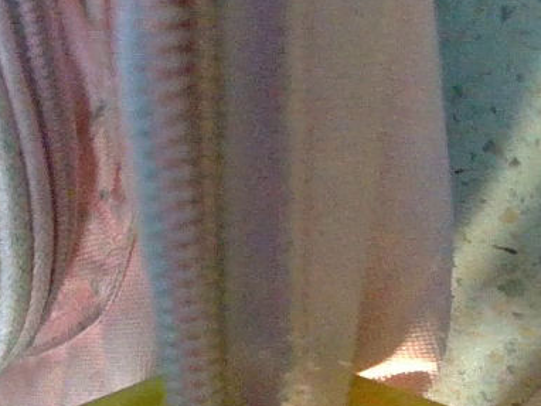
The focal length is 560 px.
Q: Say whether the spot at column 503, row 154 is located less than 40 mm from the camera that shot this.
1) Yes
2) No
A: 2
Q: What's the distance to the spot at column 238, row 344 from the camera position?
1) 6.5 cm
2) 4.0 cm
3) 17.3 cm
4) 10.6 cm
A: 1
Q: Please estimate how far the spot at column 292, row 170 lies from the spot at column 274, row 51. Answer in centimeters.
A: 1.4 cm.
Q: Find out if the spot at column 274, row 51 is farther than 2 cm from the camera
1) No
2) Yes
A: 2
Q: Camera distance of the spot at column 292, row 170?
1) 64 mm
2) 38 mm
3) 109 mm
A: 1
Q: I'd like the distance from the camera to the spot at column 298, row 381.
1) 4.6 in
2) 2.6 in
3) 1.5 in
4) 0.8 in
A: 2
